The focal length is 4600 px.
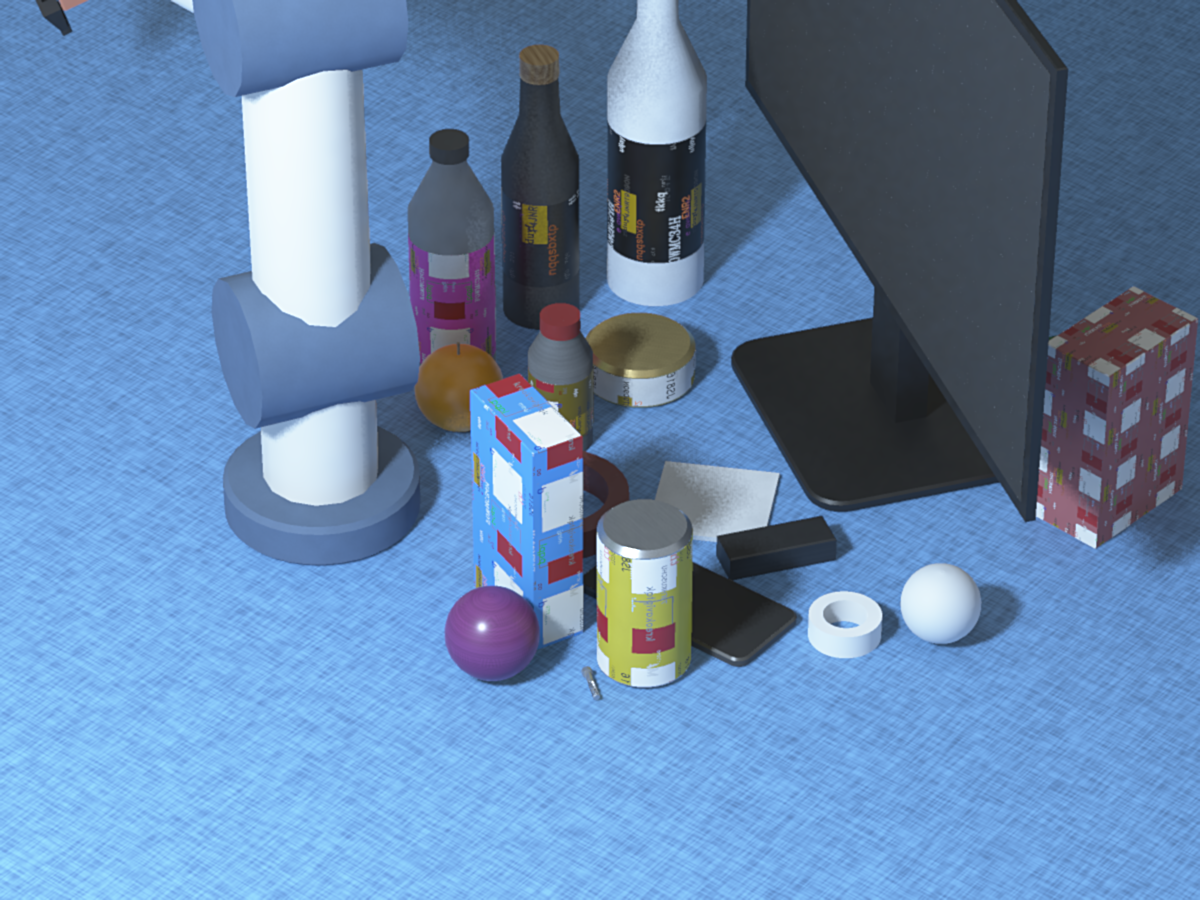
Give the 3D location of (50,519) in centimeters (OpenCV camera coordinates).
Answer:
(-40.3, 5.1, 337.0)

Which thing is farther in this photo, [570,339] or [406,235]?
[406,235]

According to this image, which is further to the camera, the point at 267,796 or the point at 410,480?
the point at 410,480

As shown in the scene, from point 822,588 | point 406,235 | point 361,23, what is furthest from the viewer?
point 406,235

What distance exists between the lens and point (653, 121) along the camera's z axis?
348.9 cm

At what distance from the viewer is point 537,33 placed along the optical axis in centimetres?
391.8

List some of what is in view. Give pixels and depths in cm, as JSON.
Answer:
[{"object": "bottle", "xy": [452, 251], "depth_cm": 342.8}]

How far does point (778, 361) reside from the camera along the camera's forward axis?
3.514 m

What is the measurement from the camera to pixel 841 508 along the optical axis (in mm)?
3373

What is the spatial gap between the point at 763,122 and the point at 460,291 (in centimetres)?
45.4

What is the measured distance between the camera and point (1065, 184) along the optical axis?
373.0 centimetres

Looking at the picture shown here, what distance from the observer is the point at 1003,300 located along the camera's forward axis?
313.8cm

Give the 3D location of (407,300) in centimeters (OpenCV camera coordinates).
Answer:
(-13.6, -10.6, 325.5)

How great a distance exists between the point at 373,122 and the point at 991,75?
0.853m

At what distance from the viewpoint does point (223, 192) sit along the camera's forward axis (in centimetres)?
372.0

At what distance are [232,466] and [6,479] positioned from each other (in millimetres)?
177

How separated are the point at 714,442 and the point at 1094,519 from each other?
0.991ft

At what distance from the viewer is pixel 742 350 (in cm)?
352.5
